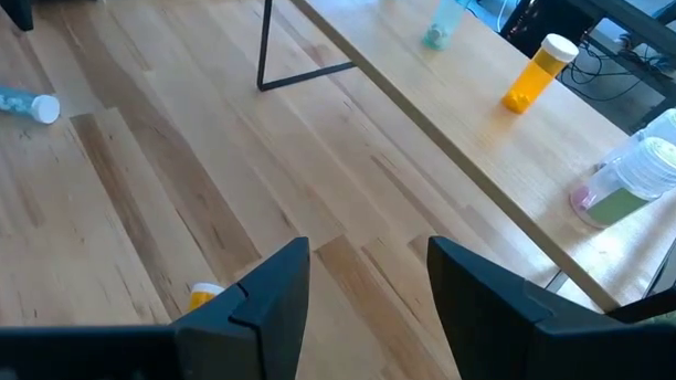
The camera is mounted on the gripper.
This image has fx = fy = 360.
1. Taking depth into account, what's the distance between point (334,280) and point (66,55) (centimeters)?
39.5
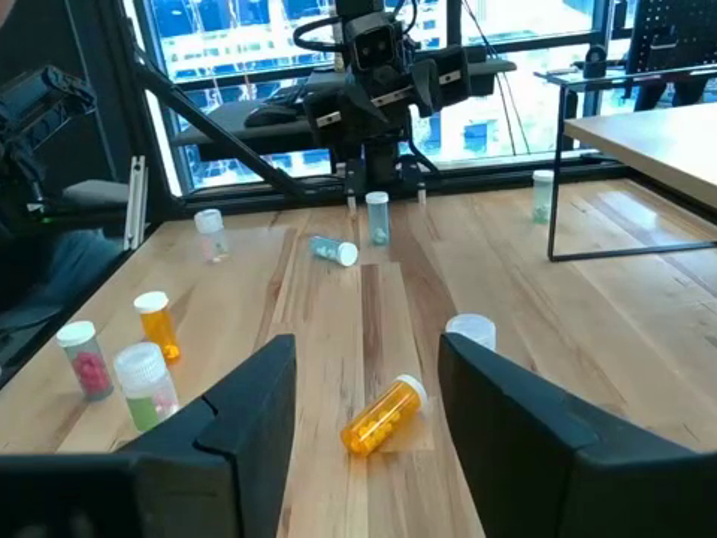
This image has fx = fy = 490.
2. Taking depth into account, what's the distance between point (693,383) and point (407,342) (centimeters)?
20.4
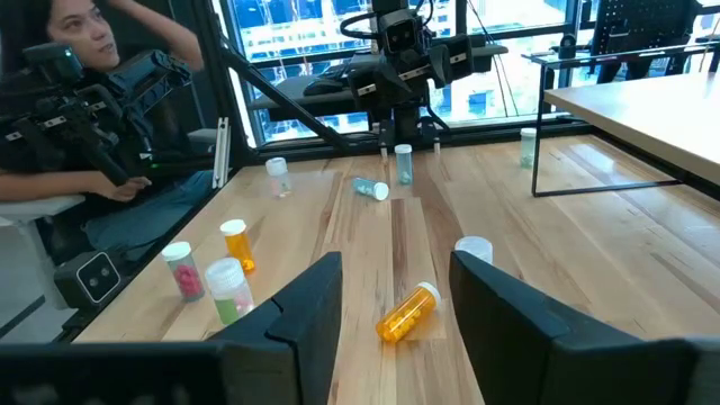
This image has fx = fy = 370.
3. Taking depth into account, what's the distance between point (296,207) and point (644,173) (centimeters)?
53.1
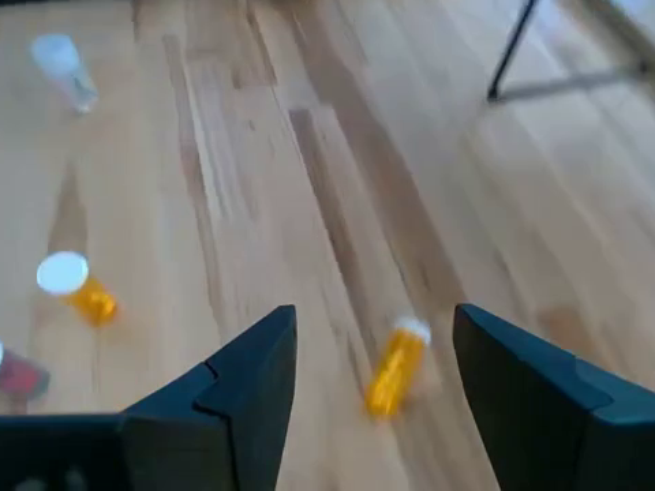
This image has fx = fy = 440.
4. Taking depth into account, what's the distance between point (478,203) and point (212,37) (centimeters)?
32.8
